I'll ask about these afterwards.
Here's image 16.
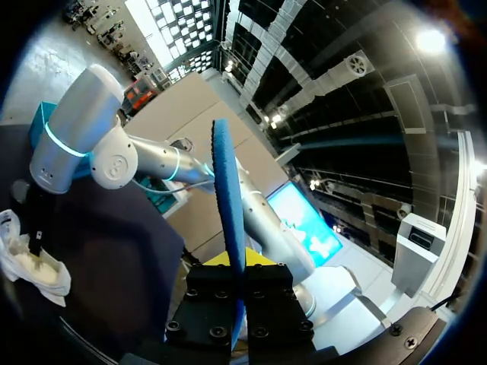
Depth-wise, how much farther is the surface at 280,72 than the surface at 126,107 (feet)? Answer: 6.2
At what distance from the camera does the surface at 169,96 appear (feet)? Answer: 6.9
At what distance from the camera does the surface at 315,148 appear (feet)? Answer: 20.3
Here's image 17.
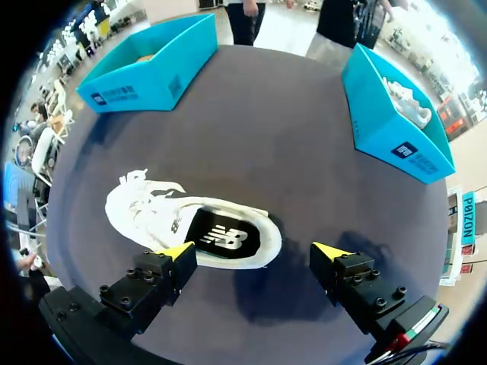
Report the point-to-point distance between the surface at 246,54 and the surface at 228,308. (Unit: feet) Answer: 2.0
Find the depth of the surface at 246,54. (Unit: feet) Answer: 1.2
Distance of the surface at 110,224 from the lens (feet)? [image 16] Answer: 1.6
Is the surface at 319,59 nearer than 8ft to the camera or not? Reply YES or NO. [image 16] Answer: NO
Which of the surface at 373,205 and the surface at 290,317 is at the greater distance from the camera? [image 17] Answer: surface at 373,205
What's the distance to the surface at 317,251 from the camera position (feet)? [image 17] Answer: 0.3
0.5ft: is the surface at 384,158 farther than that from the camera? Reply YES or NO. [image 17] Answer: YES
